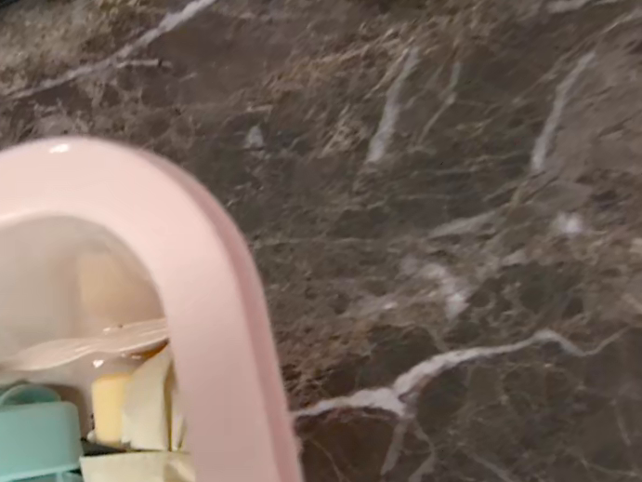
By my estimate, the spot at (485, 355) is 226 millimeters from the camera.
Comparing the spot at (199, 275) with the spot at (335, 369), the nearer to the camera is the spot at (199, 275).
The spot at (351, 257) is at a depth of 237 millimeters.
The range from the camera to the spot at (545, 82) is 244 millimeters.
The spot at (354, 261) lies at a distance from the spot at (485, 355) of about 53 millimeters.
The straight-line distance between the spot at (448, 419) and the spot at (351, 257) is 62 millimeters.
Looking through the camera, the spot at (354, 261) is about 236 millimeters away.
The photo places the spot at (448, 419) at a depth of 223 millimeters.
